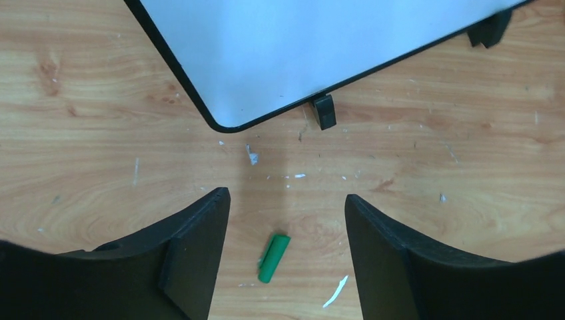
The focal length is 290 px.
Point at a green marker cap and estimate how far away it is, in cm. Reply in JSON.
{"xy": [274, 257], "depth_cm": 23.2}
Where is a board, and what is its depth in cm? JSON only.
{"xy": [300, 47], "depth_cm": 17.3}
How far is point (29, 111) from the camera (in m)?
0.217
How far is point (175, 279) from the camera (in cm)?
8.2
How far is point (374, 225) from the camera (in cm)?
10.0
